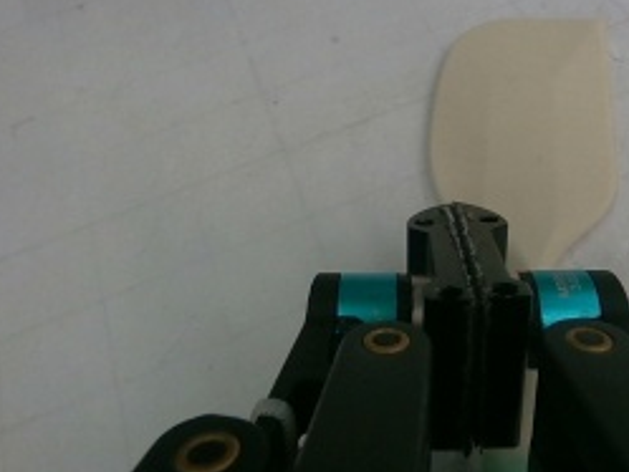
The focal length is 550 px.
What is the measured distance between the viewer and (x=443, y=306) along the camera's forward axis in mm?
70

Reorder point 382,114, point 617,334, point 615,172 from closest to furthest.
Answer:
point 617,334, point 615,172, point 382,114

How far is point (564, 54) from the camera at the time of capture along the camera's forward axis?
0.429ft

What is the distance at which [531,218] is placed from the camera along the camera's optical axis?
113 mm

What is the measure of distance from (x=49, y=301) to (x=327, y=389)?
0.093m

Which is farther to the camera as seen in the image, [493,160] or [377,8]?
[377,8]

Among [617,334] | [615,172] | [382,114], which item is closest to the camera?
[617,334]

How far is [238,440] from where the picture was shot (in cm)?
5.7

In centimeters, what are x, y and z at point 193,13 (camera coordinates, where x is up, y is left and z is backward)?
(6.4, 3.4, -16.4)

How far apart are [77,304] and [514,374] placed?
97 mm

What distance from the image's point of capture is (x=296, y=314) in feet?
0.380

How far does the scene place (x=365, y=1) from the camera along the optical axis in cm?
15.3

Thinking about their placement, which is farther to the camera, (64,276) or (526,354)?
(64,276)

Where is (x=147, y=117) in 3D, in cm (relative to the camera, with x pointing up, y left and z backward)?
(3.1, 4.2, -14.9)

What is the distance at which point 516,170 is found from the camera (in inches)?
4.69

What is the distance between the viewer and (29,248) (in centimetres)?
13.8

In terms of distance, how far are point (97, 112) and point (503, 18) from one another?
111 millimetres

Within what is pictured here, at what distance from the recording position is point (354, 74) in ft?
0.465

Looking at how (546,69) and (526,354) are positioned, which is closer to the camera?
(526,354)

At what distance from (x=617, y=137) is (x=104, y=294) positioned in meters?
0.121

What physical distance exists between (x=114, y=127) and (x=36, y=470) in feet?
0.268

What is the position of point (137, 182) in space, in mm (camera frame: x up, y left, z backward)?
(13, 42, -140)

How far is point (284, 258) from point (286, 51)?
0.201 feet
